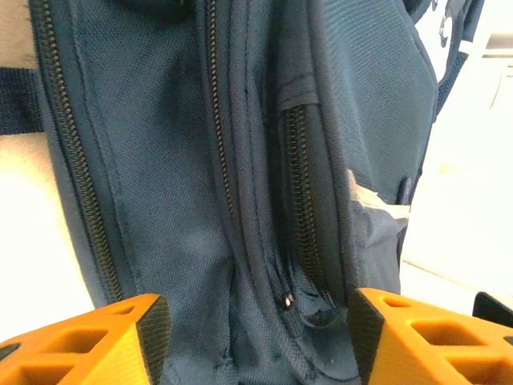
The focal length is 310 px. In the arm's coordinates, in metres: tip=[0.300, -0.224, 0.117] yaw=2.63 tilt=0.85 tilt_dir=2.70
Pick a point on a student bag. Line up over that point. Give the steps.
Student bag: pixel (160, 200)
Spot straight below the gripper: (169, 248)
Error right in the picture ≈ 0.002 m
Error up in the picture ≈ 0.018 m
Picture right, in the arm's axes = (cos(yaw), sin(yaw)) = (cos(2.63), sin(2.63)) = (-0.872, 0.490)
Picture up, in the arm's axes = (-sin(yaw), cos(yaw)) = (-0.490, -0.872)
Move = error right × picture right + error up × picture up = 0.002 × (-0.872, 0.490) + 0.018 × (-0.490, -0.872) = (-0.011, -0.015) m
New position = tip + move = (0.300, -0.224) + (-0.011, -0.015) = (0.289, -0.239) m
Distance to move = √((-0.011)² + (-0.015)²) = 0.019 m
Lined up already (within 0.02 m)? 0.019 < 0.02, so yes
